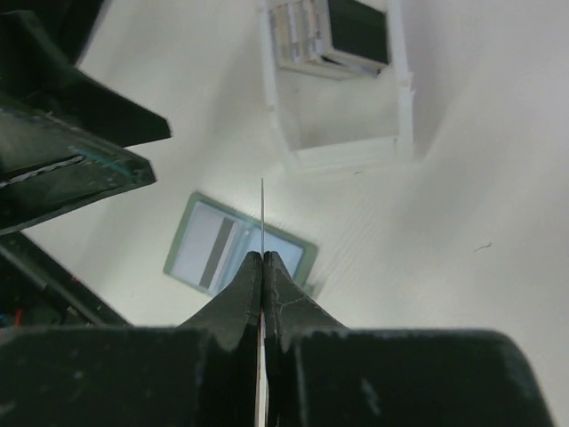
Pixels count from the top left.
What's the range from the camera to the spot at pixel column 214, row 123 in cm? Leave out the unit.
43.7

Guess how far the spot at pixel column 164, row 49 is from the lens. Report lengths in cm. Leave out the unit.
45.1

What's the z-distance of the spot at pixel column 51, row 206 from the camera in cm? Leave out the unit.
19.2

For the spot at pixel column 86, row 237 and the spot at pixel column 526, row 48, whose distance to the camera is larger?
spot at pixel column 86, row 237

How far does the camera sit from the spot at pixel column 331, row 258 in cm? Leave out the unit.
40.8

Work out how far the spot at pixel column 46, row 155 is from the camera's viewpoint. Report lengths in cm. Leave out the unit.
18.2

